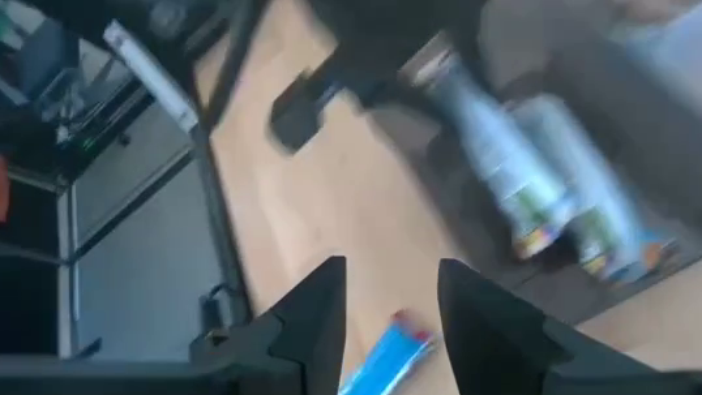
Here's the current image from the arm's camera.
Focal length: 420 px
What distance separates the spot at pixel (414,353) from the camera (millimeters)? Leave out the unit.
281

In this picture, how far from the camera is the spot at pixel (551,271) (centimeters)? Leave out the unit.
26.7

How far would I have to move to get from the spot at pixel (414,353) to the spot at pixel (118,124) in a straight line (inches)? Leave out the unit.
22.5

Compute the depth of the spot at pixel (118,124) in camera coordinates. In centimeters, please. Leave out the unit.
63.5

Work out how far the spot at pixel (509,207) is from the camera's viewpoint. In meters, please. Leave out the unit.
0.244

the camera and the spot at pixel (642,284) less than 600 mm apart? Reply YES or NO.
YES

